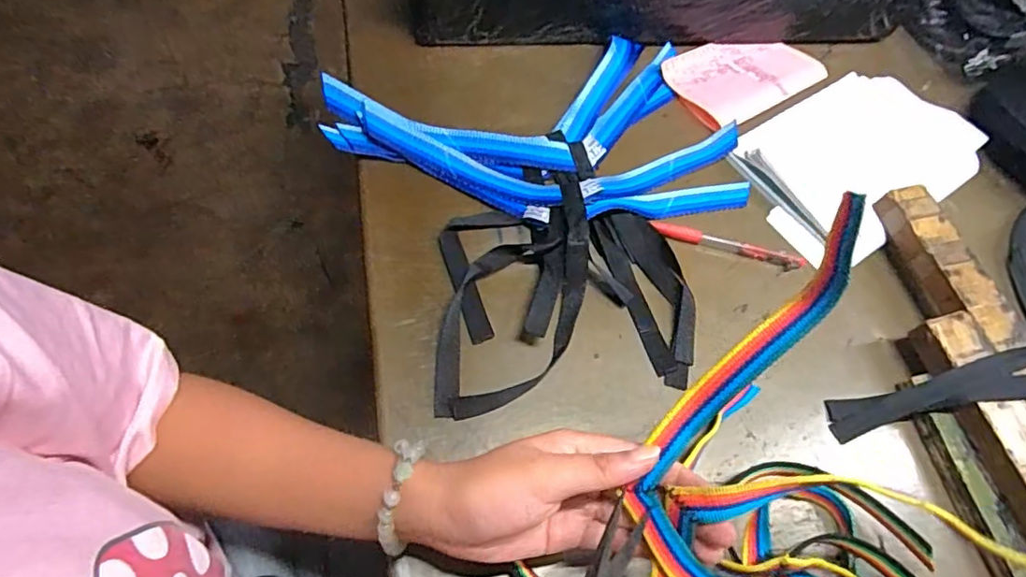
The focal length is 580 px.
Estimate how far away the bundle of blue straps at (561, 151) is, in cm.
50.0
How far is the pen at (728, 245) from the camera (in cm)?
47.9
